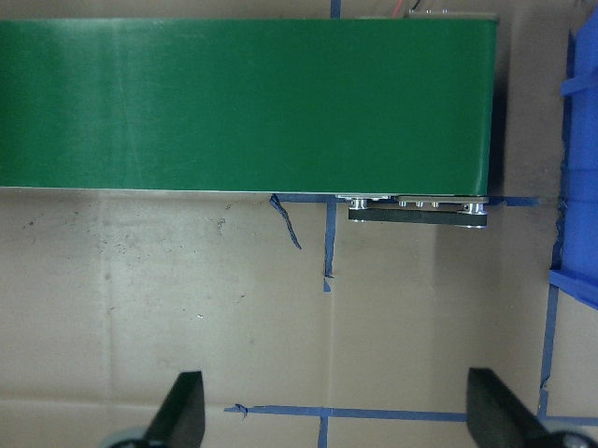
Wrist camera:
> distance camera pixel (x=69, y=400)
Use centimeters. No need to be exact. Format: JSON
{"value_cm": 50}
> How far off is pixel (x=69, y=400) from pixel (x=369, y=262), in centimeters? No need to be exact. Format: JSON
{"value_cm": 38}
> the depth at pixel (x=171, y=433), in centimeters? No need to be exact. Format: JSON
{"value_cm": 11}
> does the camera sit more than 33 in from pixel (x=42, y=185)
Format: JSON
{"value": false}
